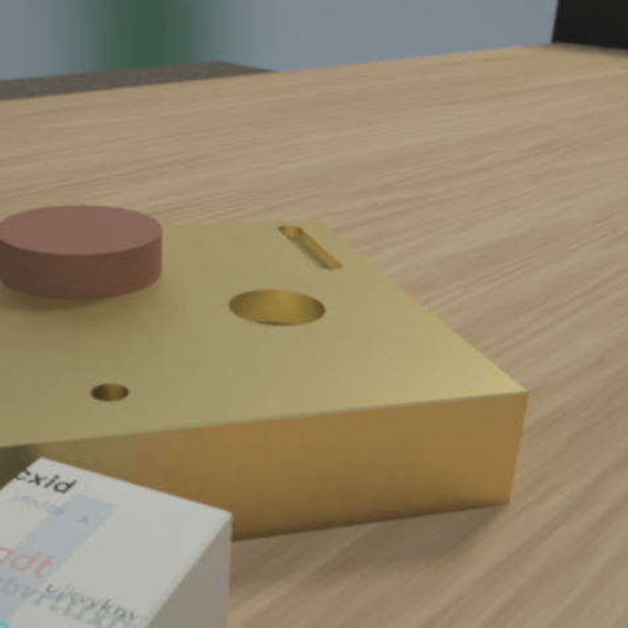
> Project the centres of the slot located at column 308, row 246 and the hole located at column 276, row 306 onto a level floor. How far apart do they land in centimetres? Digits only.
6
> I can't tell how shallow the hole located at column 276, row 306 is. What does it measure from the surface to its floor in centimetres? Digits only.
1
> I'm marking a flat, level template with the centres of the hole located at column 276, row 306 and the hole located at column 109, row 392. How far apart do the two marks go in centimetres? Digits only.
7
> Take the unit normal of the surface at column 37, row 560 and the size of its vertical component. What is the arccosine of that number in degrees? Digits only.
0
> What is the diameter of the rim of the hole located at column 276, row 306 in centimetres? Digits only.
3
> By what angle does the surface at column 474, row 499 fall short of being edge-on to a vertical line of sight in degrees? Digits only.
0
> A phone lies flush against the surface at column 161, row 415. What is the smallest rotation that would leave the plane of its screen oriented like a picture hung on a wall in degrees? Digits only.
90
